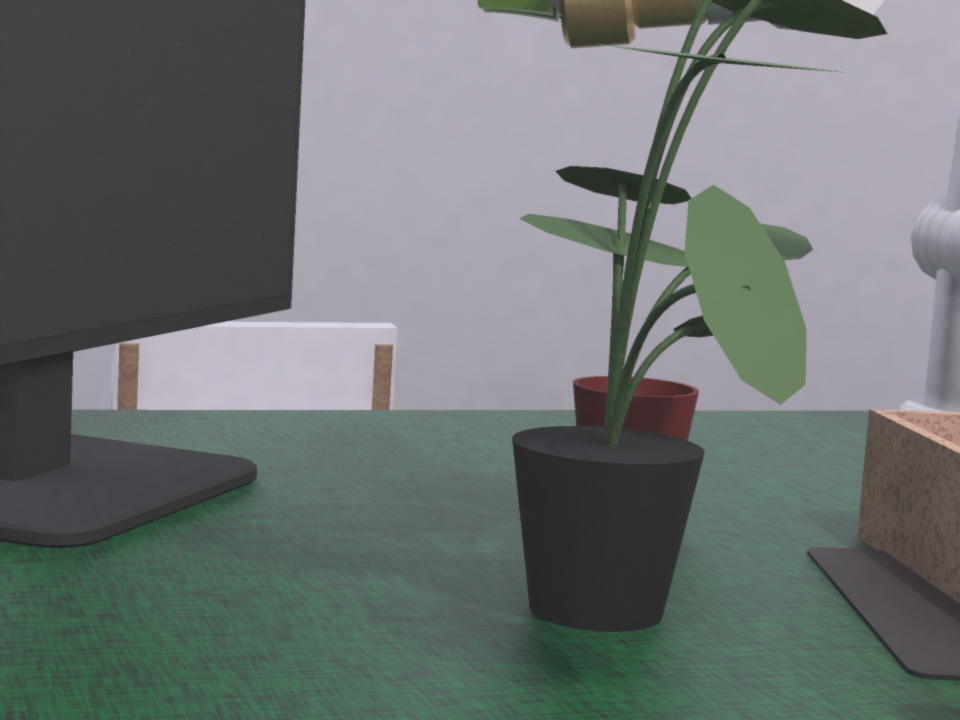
In this image, the depth of the spot at pixel (55, 255) is roughly 0.97 m.
The z-distance from the camera to the spot at pixel (922, 262) is 1.30 m.
Out of the spot at pixel (85, 129) and the spot at pixel (613, 453), the one further from the camera is the spot at pixel (85, 129).
The spot at pixel (514, 573) appears at a camera distance of 0.89 m.
Of the spot at pixel (545, 560) and the spot at pixel (282, 233), the more remote from the camera is the spot at pixel (282, 233).
